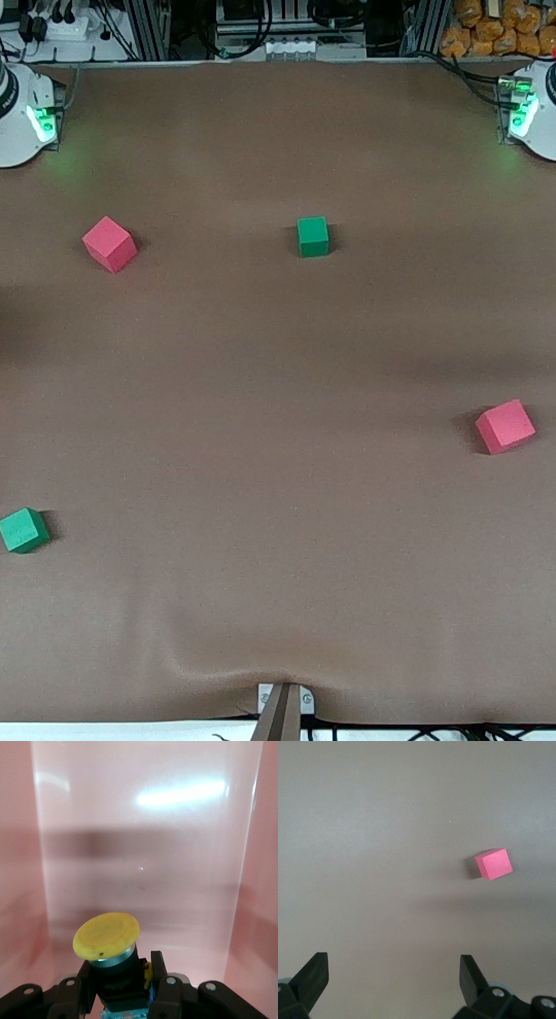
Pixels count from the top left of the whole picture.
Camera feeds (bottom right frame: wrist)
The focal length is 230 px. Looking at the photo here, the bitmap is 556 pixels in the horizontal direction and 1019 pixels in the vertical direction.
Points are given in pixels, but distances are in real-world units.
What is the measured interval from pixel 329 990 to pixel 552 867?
28.37 inches

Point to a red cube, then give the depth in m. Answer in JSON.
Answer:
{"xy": [493, 863], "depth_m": 0.542}

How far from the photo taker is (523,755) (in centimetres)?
56.5

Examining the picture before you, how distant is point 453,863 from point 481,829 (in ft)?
0.373

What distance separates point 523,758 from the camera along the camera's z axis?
566mm

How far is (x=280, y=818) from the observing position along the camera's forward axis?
57.1 centimetres

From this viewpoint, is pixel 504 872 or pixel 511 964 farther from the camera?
pixel 511 964

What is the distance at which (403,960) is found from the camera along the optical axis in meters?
0.637

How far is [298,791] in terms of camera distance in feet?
1.846

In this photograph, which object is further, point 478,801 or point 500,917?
point 500,917

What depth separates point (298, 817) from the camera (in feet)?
1.877

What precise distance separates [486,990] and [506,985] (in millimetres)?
643

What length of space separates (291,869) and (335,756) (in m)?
0.315

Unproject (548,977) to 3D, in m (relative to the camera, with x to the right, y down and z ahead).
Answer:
(0.379, 0.280, 0.653)

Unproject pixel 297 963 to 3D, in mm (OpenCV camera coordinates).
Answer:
(-348, 244, 633)

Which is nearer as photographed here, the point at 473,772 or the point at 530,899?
the point at 473,772

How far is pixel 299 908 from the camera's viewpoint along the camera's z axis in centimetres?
60.8

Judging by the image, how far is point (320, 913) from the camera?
0.611 metres
